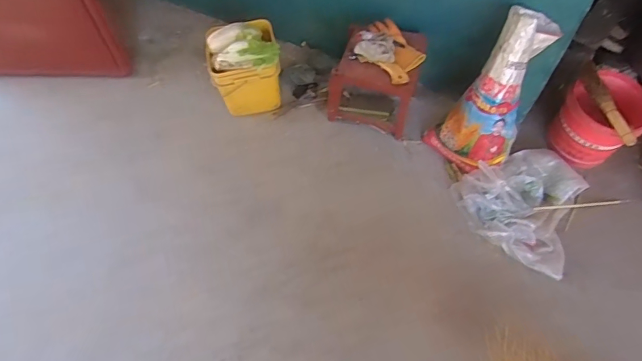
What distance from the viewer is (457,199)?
158.7cm

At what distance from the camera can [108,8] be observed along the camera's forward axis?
2067 millimetres

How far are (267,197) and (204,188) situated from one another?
8.75 inches

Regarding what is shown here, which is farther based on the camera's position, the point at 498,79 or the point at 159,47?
the point at 159,47

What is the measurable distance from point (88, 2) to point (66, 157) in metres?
0.555

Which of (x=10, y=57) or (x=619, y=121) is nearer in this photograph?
(x=619, y=121)

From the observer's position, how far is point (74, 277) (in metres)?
1.467

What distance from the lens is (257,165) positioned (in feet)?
5.553

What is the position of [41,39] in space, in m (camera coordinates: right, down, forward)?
(-1.071, -0.541, 1.751)

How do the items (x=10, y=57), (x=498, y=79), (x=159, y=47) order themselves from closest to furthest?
(x=498, y=79) → (x=10, y=57) → (x=159, y=47)

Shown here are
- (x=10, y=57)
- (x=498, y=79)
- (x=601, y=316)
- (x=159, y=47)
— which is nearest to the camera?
(x=498, y=79)

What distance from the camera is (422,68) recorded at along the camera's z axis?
5.672 ft

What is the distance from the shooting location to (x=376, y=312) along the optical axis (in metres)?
1.437

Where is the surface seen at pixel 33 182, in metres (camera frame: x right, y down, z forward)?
(-1.000, 0.004, 1.616)

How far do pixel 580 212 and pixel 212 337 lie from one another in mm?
1361

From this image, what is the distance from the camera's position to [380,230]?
1555 millimetres

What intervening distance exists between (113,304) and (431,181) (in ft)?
3.691

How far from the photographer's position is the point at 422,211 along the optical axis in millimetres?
1574

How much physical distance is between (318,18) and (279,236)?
90.6cm

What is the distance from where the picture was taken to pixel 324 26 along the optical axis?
184.8 centimetres

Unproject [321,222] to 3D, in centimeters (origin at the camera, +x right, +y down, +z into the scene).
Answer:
(0.1, 14.4, 159.9)

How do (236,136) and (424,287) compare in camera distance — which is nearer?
(424,287)

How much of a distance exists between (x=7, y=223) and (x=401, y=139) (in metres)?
1.389
